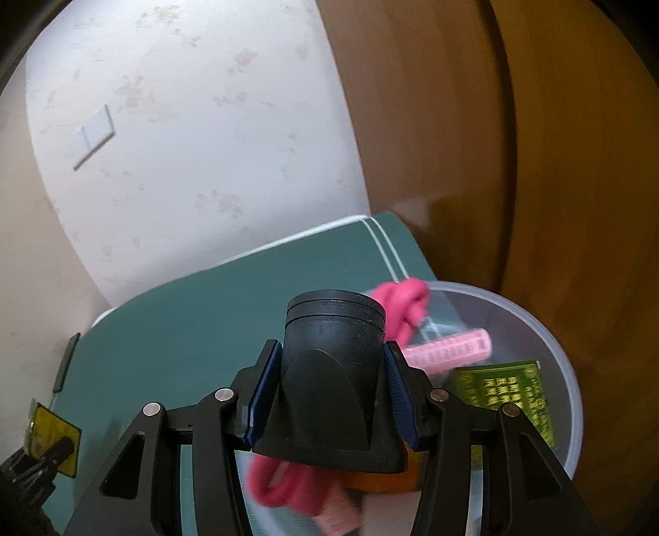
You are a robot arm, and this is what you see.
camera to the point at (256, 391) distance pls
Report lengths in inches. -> 3.0 in
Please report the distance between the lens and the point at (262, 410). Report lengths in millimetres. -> 77 mm
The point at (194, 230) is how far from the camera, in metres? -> 0.527 m
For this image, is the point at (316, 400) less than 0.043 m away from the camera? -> no
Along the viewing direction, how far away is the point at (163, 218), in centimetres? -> 48.9 cm
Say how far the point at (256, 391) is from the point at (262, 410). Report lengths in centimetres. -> 0.8 cm
